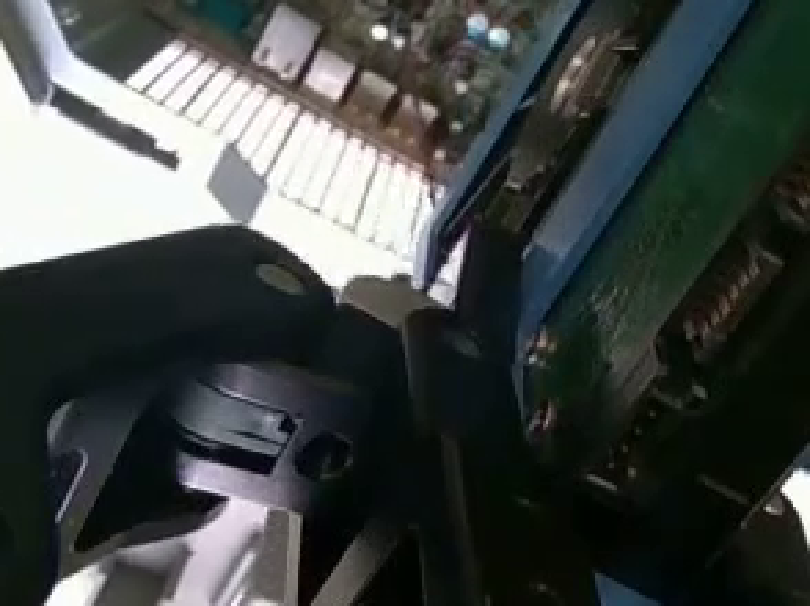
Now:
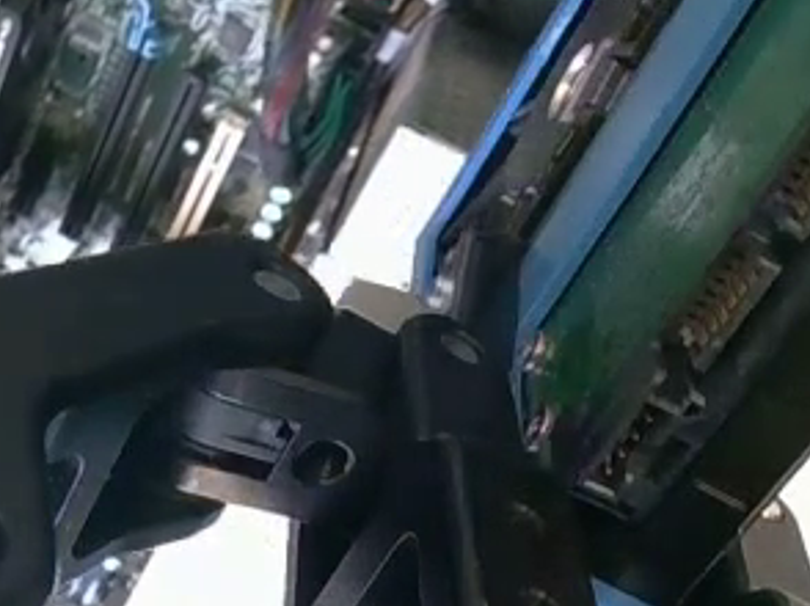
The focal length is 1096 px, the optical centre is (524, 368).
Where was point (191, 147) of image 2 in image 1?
out of view
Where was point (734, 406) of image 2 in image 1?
moved
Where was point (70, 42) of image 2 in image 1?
out of view
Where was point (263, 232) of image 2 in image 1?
out of view
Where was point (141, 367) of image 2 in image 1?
on the gripper
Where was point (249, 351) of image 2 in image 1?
on the gripper
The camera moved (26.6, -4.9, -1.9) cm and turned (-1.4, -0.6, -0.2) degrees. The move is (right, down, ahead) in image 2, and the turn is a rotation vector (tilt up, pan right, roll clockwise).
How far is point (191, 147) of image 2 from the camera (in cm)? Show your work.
Match in image 1: out of view, so can't triangulate
Estimated depth ≈ 42.0 cm
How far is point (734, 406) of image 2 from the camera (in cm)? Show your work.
Match in image 1: it moved, so can't triangulate
Estimated depth ≈ 10.6 cm
